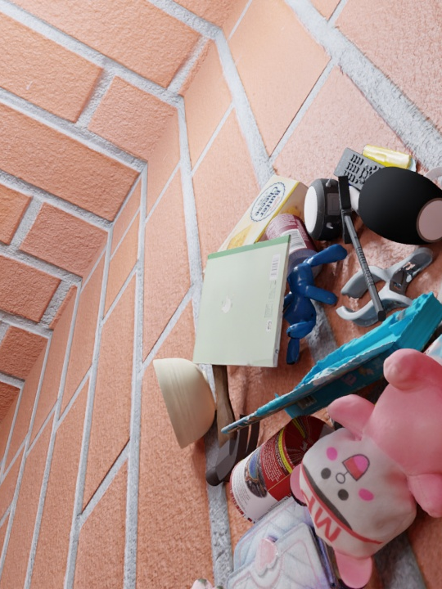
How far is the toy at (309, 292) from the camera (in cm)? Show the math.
Edge pixels: (319, 251), (295, 363)
Real size: about 15.7 cm
Apparent size = sqrt((319 - 295)^2 + (363 - 251)^2) = 115 px
Focal length: about 750 px
Distance = focal length * real size / apparent size = 750 * 15.7 / 115 = 102.4 cm
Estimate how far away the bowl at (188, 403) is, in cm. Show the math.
Edge pixels: (172, 357), (199, 439)
Real size: about 13.9 cm
Apparent size = sqrt((199 - 172)^2 + (439 - 357)^2) = 86 px
Distance = focal length * real size / apparent size = 750 * 13.9 / 86 = 121.2 cm
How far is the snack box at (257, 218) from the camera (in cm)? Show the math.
Edge pixels: (276, 174), (219, 251)
Real size: about 15.7 cm
Apparent size = sqrt((276 - 219)^2 + (251 - 174)^2) = 96 px
Distance = focal length * real size / apparent size = 750 * 15.7 / 96 = 122.7 cm
